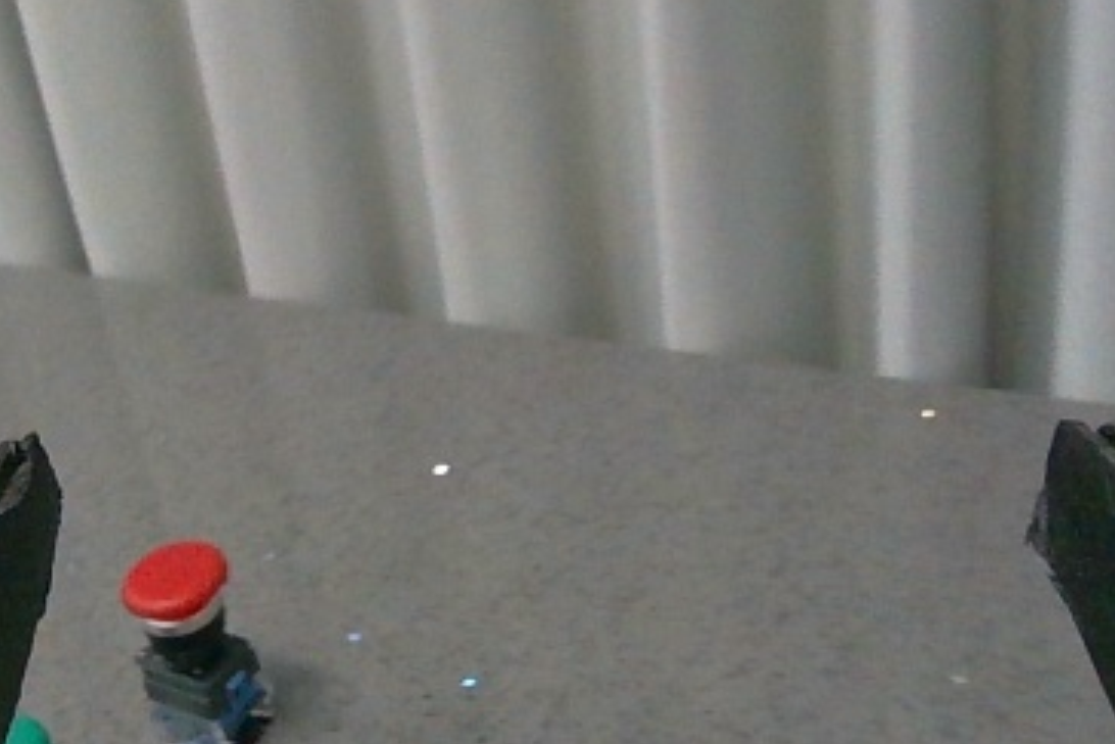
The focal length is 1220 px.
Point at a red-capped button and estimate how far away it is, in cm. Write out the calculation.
Position in the image: (176, 580)
Opposite edges: (139, 615), (210, 544)
Apparent span = √((210 - 139)² + (615 - 544)²) = 100 px
True span ≈ 3.6 cm
Distance = focal length × true span / apparent span = 1220 × 3.6 / 100 = 43.9 cm
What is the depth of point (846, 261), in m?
0.666
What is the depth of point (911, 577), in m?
0.485
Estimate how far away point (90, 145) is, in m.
0.849
